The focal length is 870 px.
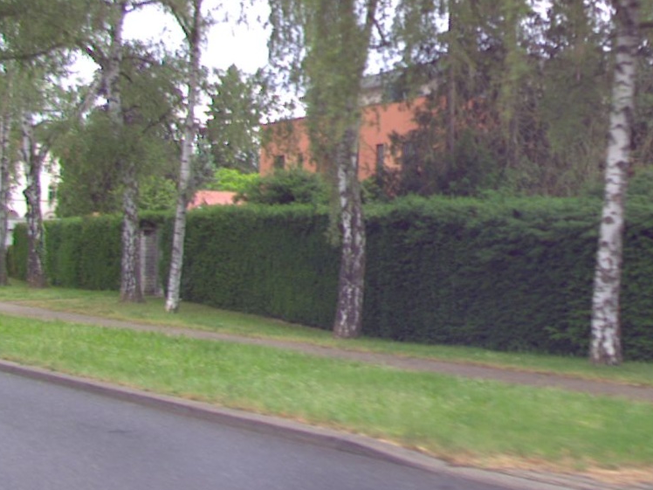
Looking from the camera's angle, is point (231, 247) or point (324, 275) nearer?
point (324, 275)

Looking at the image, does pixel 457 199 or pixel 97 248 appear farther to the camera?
pixel 97 248

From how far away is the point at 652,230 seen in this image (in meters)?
13.3

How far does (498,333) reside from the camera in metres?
15.9

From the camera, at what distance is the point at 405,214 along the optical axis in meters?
18.2

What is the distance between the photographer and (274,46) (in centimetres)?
1593

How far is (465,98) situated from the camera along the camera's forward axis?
24.5m

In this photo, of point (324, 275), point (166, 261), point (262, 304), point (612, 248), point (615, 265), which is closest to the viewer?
point (615, 265)

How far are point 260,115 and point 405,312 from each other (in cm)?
486

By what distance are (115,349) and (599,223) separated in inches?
307

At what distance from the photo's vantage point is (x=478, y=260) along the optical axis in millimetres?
16277

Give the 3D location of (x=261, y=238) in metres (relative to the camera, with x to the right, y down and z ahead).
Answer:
(-1.52, -0.16, 22.29)

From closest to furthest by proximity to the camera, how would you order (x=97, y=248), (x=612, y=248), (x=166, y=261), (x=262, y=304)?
(x=612, y=248) → (x=262, y=304) → (x=166, y=261) → (x=97, y=248)

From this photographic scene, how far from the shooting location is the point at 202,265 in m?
24.8

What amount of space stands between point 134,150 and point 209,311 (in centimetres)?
491

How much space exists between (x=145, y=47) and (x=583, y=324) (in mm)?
15637

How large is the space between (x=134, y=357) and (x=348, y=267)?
885cm

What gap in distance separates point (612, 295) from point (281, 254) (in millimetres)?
9673

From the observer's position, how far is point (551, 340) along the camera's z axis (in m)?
15.0

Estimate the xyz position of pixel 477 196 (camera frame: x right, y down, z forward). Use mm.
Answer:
(3402, -1043, 19362)

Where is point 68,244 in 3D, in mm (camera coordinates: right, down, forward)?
(-9631, -65, 35705)

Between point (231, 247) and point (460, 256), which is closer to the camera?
point (460, 256)

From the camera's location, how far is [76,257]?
3448 centimetres
